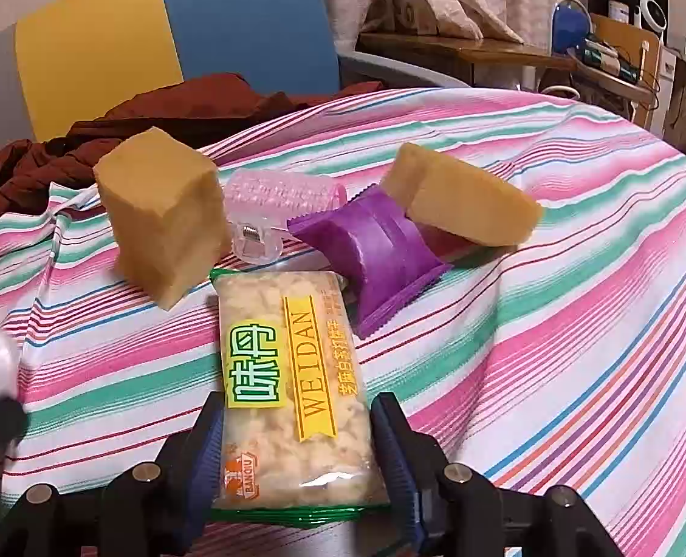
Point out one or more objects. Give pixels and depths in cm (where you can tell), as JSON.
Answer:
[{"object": "pink transparent clip", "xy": [271, 217]}, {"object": "yellow label", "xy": [315, 381], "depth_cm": 11.4}, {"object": "purple wrapped packet", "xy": [376, 260], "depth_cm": 15.8}, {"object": "striped cloth", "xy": [613, 301], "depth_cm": 16.2}, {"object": "yellow sponge block", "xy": [163, 222], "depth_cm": 14.8}]

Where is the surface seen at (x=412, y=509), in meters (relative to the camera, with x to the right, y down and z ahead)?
(0.016, 0.049, 0.068)

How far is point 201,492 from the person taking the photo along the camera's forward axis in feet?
0.238

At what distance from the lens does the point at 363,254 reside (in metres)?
0.157

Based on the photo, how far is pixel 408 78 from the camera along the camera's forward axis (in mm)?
618

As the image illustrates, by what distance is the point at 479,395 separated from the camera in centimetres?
12.9

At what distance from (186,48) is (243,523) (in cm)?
88.2

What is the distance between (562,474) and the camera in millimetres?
101

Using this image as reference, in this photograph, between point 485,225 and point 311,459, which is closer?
point 311,459

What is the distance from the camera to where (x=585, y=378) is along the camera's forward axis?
0.130 metres

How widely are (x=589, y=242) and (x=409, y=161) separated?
129mm

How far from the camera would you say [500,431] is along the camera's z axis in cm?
11.7

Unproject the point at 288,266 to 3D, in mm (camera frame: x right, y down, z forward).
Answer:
(-28, -6, 190)

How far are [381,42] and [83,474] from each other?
45.37 inches

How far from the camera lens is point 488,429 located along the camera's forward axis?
0.118 metres

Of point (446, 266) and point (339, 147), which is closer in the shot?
point (446, 266)

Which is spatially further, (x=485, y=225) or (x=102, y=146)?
(x=102, y=146)

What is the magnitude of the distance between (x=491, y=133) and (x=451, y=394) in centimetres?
29.2
